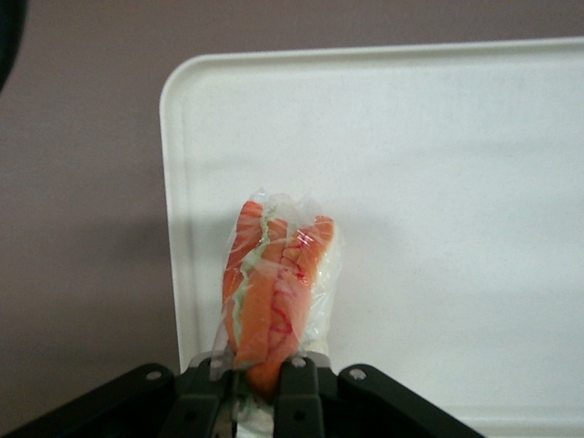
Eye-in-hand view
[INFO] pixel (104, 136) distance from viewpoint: 24.4 cm
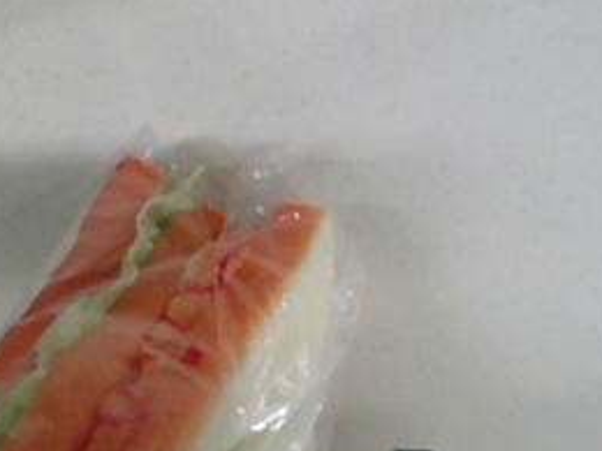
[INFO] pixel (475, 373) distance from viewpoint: 21.9 cm
